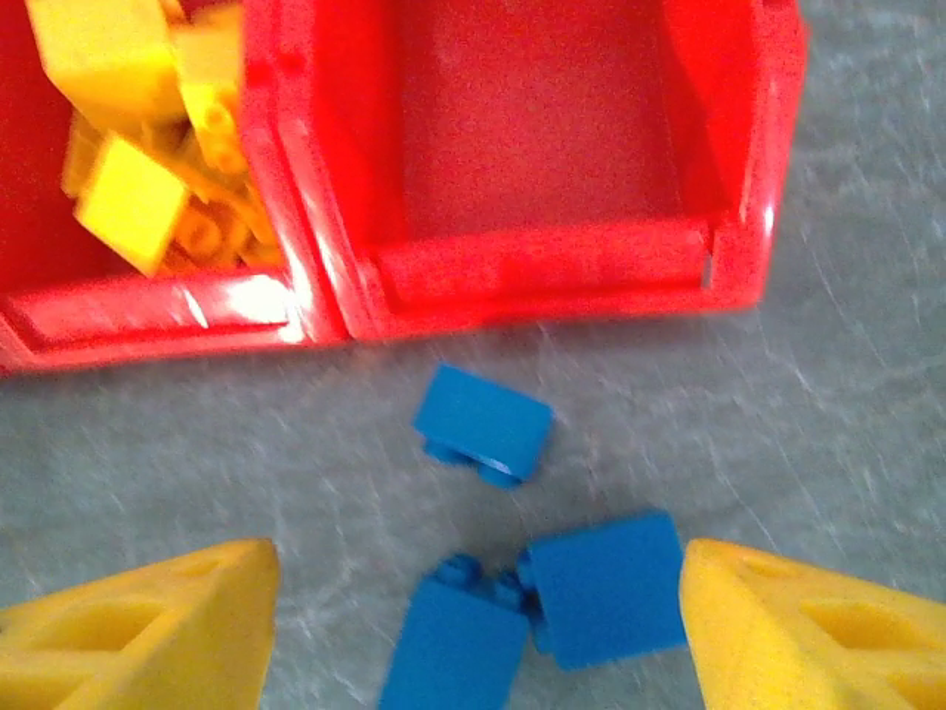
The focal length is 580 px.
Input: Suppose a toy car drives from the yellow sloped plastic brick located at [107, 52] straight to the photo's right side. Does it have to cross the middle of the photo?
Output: yes
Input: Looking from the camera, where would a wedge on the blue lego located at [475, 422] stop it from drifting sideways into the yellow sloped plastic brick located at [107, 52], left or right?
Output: left
